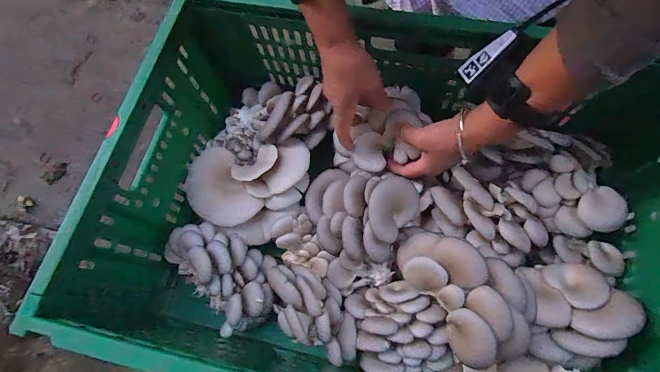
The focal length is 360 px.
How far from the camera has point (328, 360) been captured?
0.428 meters

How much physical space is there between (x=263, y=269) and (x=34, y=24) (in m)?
1.455

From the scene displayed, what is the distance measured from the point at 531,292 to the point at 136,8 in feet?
5.347

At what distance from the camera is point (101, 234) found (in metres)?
0.373

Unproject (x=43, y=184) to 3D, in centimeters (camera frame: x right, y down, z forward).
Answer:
(-84.1, -0.5, 106.6)

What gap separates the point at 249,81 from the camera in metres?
0.611

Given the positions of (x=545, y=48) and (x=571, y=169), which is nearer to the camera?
(x=545, y=48)

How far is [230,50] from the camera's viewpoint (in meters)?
0.547

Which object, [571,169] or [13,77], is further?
[13,77]

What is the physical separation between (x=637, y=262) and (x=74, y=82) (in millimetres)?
1530

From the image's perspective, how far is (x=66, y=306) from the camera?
413 millimetres

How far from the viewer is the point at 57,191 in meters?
1.081

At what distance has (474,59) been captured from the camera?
0.369 metres

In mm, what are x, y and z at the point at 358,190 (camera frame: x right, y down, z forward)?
(36, 5, 447)

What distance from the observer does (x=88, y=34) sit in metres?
1.300

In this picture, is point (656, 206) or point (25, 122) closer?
point (656, 206)

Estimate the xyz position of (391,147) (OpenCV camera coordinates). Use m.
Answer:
(0.083, -0.053, 0.480)

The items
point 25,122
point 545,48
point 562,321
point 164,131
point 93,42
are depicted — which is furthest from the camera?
point 93,42

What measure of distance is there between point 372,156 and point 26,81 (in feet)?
4.388

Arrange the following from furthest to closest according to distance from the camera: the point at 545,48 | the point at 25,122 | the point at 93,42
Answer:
the point at 93,42 → the point at 25,122 → the point at 545,48

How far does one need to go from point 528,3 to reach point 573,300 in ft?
1.275

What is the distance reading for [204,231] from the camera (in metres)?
0.454

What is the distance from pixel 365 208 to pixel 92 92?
1218mm
